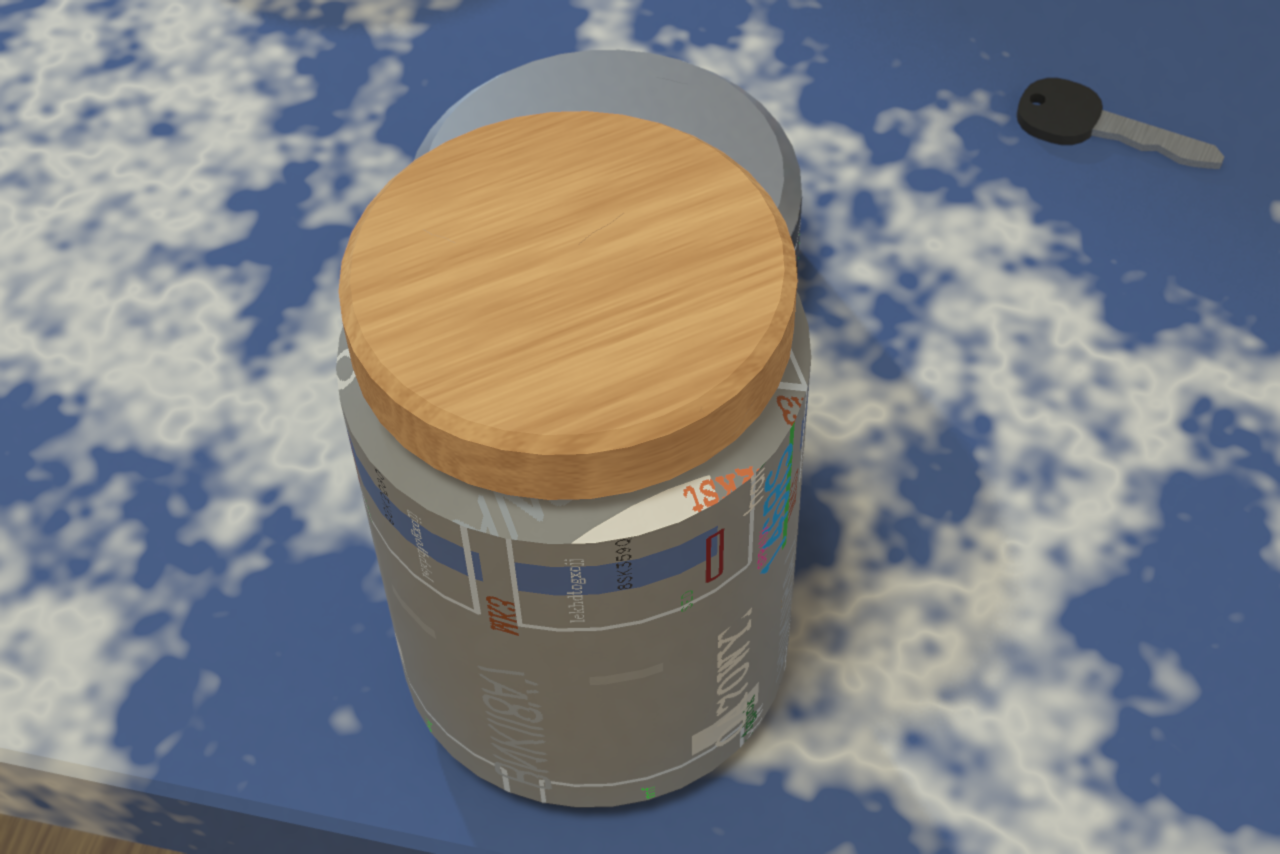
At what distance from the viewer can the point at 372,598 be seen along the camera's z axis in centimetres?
38.6

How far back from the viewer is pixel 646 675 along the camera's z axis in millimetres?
315

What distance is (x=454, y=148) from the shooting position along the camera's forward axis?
11.94 inches

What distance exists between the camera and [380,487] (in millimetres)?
295

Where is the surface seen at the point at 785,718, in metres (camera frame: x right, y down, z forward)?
(0.028, 0.056, 0.367)

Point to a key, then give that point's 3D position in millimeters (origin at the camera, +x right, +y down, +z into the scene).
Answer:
(1087, 118), at (108, -74, 460)

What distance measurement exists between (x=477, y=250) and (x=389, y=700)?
0.382ft

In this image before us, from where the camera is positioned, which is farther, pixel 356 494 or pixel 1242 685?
pixel 356 494

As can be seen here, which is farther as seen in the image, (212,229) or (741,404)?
(212,229)

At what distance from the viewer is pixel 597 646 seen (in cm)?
30.5

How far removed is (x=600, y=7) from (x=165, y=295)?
0.451 feet

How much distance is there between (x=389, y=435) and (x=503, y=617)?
35 millimetres

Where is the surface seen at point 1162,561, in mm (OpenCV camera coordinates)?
(106, 27, 387)

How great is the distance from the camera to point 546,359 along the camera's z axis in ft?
0.91

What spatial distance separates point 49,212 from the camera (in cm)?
45.3

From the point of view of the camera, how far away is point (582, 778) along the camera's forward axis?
341 millimetres

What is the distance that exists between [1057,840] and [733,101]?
0.565 feet

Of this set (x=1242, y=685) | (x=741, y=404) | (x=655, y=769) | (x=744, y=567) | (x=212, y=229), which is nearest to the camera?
(x=741, y=404)
